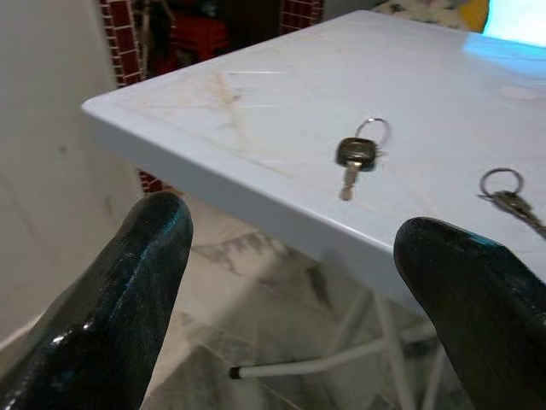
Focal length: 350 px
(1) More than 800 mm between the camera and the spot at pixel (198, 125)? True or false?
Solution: false
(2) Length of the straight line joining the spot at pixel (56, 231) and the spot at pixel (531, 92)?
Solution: Roughly 948 mm in a straight line.
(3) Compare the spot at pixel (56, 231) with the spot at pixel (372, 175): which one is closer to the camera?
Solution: The spot at pixel (372, 175) is the nearer one.
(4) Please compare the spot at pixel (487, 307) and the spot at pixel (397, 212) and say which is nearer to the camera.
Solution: It looks like the spot at pixel (487, 307) is nearer.
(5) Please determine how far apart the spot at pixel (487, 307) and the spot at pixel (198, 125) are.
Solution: ~303 mm
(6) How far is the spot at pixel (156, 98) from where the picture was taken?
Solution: Roughly 375 mm from the viewpoint.
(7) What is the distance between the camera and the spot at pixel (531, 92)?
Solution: 466 mm or so.
